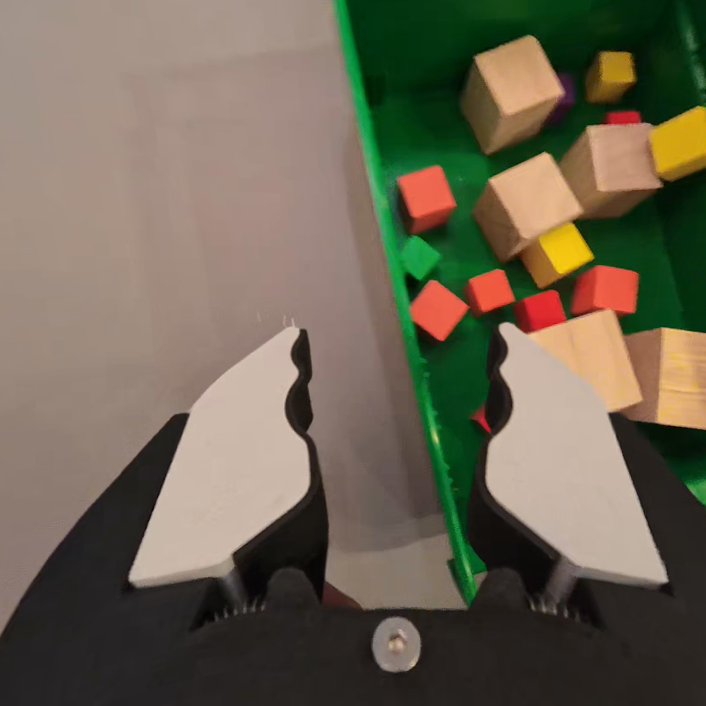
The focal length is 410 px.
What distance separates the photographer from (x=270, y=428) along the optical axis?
0.287 ft

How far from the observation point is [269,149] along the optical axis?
0.268 meters

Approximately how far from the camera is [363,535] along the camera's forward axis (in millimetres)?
239

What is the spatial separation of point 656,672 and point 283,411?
75mm

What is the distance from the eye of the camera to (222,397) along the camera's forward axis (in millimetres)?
98

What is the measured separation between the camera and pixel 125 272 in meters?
0.261

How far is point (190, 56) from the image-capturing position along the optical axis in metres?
0.276

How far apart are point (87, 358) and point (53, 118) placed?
14.9 centimetres

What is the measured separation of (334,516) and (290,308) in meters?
0.127

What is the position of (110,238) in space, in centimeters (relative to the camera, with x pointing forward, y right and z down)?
(26.4, -14.1, -6.7)

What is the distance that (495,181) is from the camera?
218 millimetres

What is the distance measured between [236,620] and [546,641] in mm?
38

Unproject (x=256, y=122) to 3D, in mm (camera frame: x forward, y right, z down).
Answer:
(270, -58, -144)

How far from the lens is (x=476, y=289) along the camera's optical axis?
0.230 m

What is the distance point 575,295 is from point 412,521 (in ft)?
0.571

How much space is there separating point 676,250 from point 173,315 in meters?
0.319

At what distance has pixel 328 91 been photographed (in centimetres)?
27.1

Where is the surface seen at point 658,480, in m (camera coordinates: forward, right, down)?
(0.068, 0.056, 0.023)
